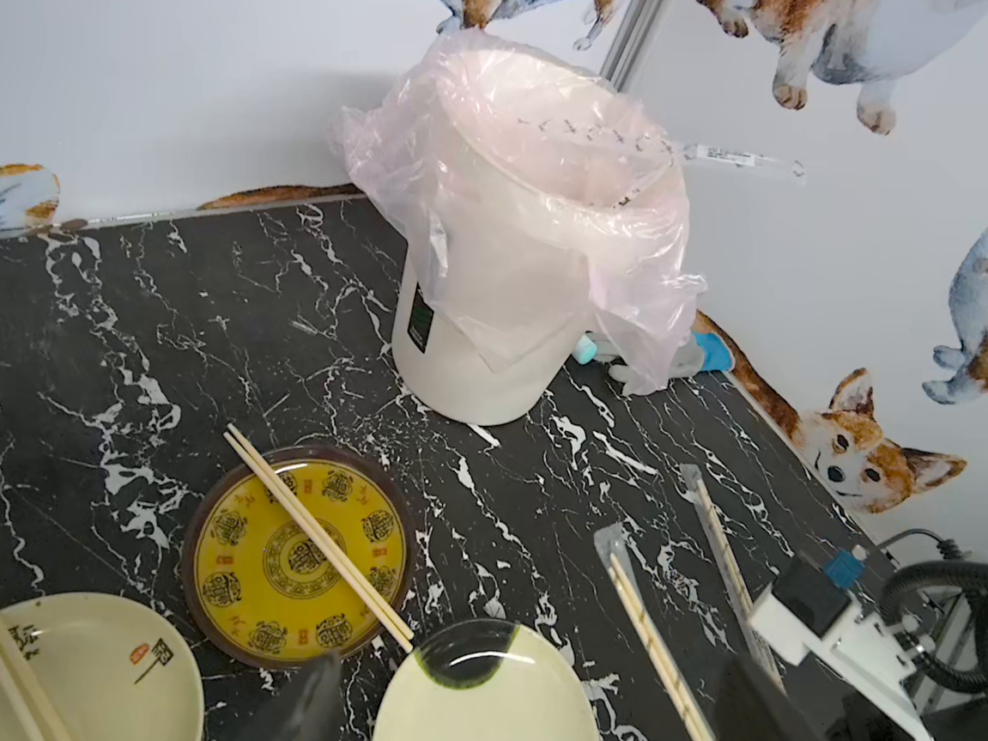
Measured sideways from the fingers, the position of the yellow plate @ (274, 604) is 16.8 cm to the left.
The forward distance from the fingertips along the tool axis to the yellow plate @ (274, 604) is 20.4 cm.
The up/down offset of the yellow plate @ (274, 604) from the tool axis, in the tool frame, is 21.1 cm down.
